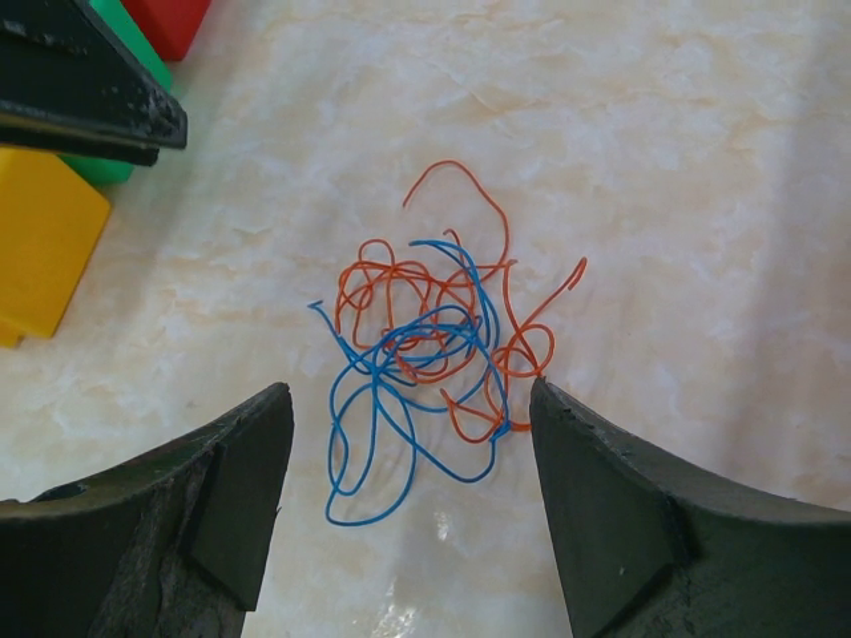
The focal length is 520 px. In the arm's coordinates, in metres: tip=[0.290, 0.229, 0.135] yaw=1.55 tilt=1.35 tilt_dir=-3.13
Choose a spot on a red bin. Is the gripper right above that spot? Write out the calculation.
Red bin: at (169, 23)
Where the gripper would land: (452, 476)
Gap right in the picture ≈ -0.204 m
Gap up in the picture ≈ 0.332 m
Picture right, in the arm's axes = (cos(yaw), sin(yaw)) = (cos(1.55), sin(1.55)) = (0.021, 1.000)
Picture up, in the arm's axes = (-sin(yaw), cos(yaw)) = (-1.000, 0.021)
Move = gap right × picture right + gap up × picture up = -0.204 × (0.021, 1.000) + 0.332 × (-1.000, 0.021) = (-0.336, -0.197) m
Goal = tip + move = (0.290, 0.229) + (-0.336, -0.197) = (-0.046, 0.032) m
Length of the move = √((-0.336)² + (-0.197)²) = 0.389 m
Lined up (within 0.02 m)? 0.389 ≥ 0.02, so no
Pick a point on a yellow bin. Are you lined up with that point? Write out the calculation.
Yellow bin: at (55, 215)
Where the gripper would land: (452, 476)
Gap right in the picture ≈ -0.233 m
Gap up in the picture ≈ 0.150 m
Picture right, in the arm's axes = (cos(yaw), sin(yaw)) = (cos(1.55), sin(1.55)) = (0.021, 1.000)
Picture up, in the arm's axes = (-sin(yaw), cos(yaw)) = (-1.000, 0.021)
Move = gap right × picture right + gap up × picture up = -0.233 × (0.021, 1.000) + 0.150 × (-1.000, 0.021) = (-0.155, -0.230) m
Goal = tip + move = (0.290, 0.229) + (-0.155, -0.230) = (0.135, -0.001) m
Length of the move = √((-0.155)² + (-0.230)²) = 0.277 m
Lined up (within 0.02 m)? 0.277 ≥ 0.02, so no
